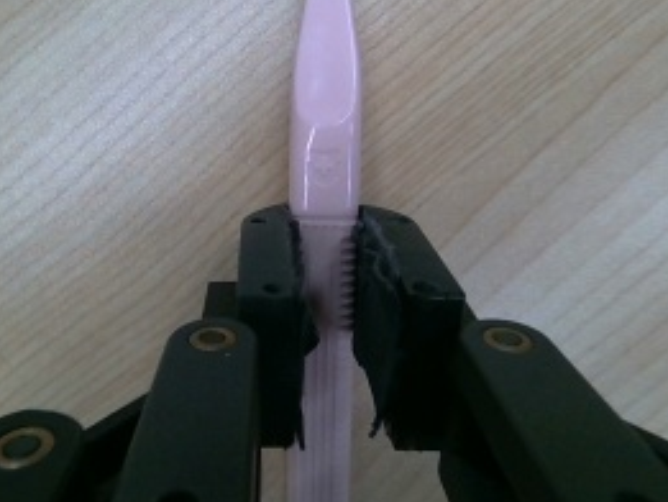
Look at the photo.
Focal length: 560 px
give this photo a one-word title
pinched
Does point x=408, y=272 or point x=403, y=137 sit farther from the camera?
Ranking point x=408, y=272 and point x=403, y=137 by depth, the farther comes out as point x=403, y=137.
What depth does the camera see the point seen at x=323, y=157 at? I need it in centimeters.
The distance between the lens and the point seen at x=323, y=157 is 9 centimetres.
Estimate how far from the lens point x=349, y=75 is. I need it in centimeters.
The camera is separated from point x=349, y=75 by 9 centimetres.
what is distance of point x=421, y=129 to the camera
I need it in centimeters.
Point x=421, y=129 sits 11 centimetres from the camera.
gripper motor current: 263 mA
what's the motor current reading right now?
the motor current reads 263 mA.
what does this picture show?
a black two-fingered gripper is positioned around a slim pale pink plastic object lying on a light wood-grain surface.
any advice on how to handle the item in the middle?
hold it gently by its sides so it doesn't twist or slip.
